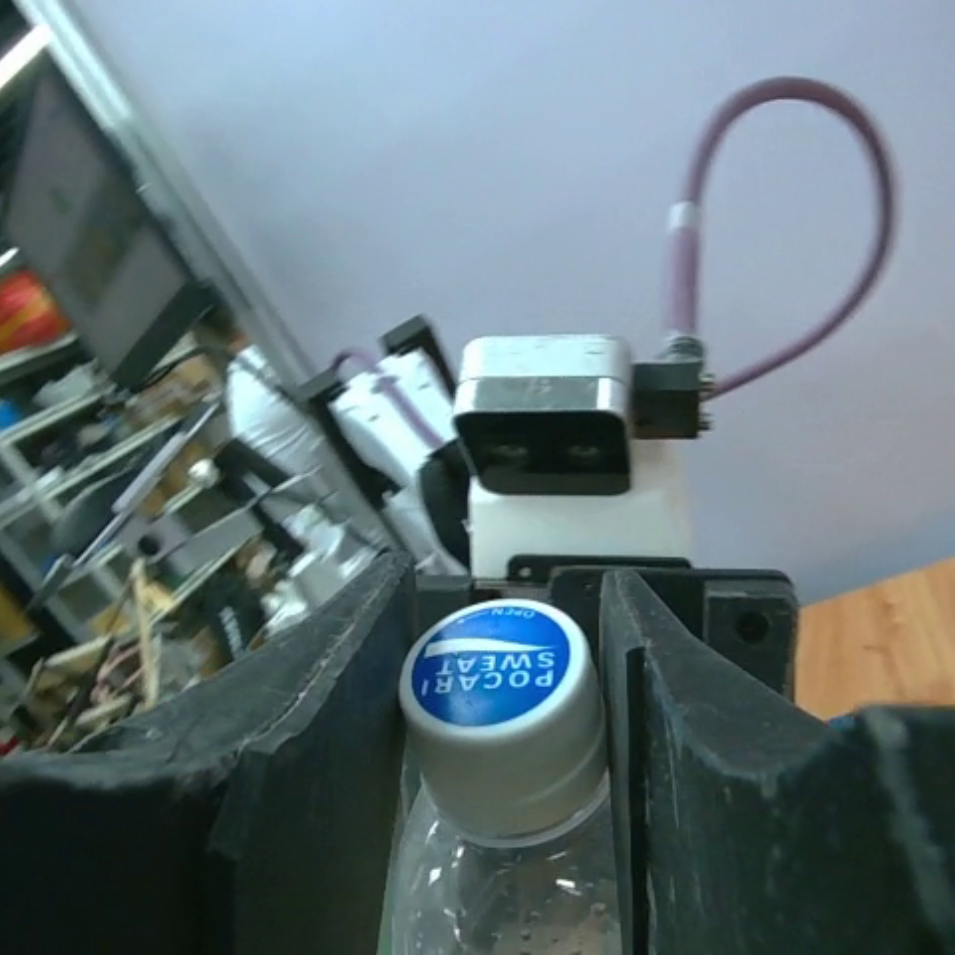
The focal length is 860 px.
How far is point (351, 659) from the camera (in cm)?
9.9
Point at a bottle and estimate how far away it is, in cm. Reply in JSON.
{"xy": [500, 886], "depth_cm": 12.6}
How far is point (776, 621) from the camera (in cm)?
19.5
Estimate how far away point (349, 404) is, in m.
0.50
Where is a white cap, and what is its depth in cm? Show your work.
Location: (500, 701)
Endpoints: (479, 603), (529, 832)
Span in pixels = √((529 - 479)² + (832 - 603)²) = 234 px
True span ≈ 3.4 cm
Depth = focal length · true span / span in pixels = 860 · 3.4 / 234 = 12.5 cm
